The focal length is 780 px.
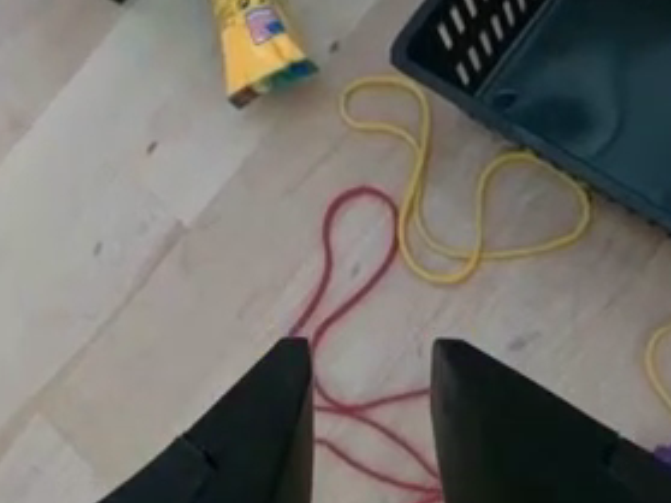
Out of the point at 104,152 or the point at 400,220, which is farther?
the point at 104,152

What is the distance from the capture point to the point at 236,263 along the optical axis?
0.980 ft

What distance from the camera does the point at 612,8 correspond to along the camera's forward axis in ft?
0.925

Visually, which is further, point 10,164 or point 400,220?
point 10,164

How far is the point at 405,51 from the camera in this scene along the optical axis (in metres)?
0.242

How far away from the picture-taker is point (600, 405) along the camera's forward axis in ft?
0.838

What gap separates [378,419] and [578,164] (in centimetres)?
10.9

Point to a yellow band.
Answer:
(446, 225)

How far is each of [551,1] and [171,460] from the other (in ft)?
0.859

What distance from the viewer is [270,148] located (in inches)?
12.08

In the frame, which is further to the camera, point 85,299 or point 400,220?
point 85,299

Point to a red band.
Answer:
(342,302)

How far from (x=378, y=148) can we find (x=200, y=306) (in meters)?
0.091

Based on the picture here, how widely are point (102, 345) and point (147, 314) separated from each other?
0.074 ft

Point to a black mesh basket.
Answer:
(578, 56)

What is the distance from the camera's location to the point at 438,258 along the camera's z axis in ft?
0.919

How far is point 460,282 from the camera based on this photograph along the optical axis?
0.276m

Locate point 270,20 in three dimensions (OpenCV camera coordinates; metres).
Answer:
(-0.024, -0.086, 0.287)

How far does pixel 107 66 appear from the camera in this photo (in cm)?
33.7

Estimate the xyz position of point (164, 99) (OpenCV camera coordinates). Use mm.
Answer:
(-73, -64, 325)
